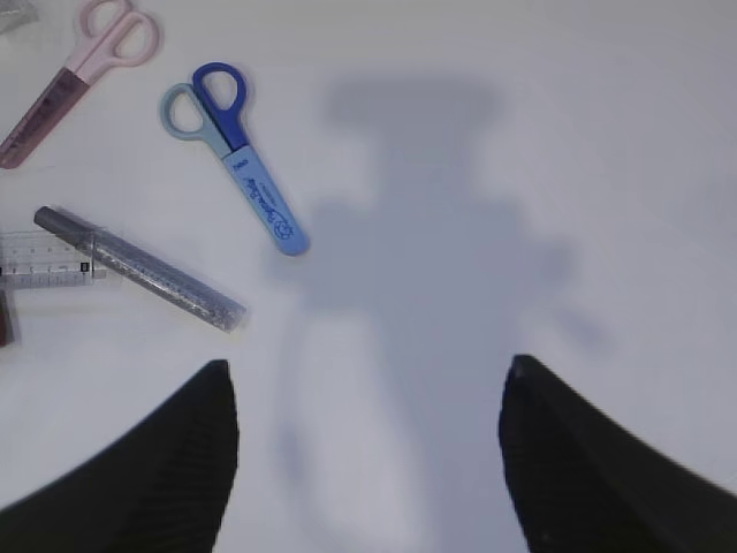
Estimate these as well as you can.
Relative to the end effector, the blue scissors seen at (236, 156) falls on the left.
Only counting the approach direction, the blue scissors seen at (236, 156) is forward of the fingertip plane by 217 millimeters.
